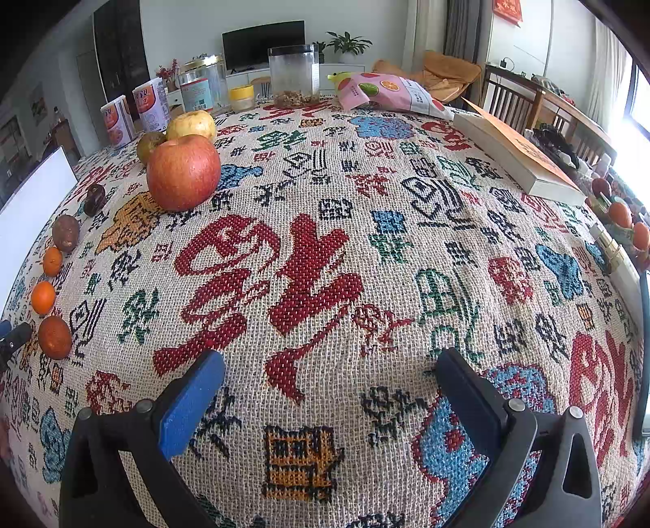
Depth comparison between the spot at pixel (x=523, y=282) and the spot at pixel (x=230, y=469): which is farther? Answer: spot at pixel (x=523, y=282)
Can you tell how far the spot at pixel (x=226, y=93) is from the camera, in cm? Roughly is fine. Just the number. Answer: 34
need distance the spot at pixel (x=230, y=469) to the spot at pixel (x=226, y=93)
I need it in cm. Roughly is fine. Just the number. Answer: 52
whats closer to the camera the spot at pixel (x=498, y=311) or the spot at pixel (x=321, y=428) Answer: spot at pixel (x=321, y=428)
Distance, the spot at pixel (x=498, y=311) to the spot at pixel (x=523, y=282), in cm? Roughly is fine. Just the number. Answer: 4
Between the spot at pixel (x=250, y=400) and the spot at pixel (x=502, y=340), what's the distance, in cm? Roughly is fine. Just the number. Answer: 13
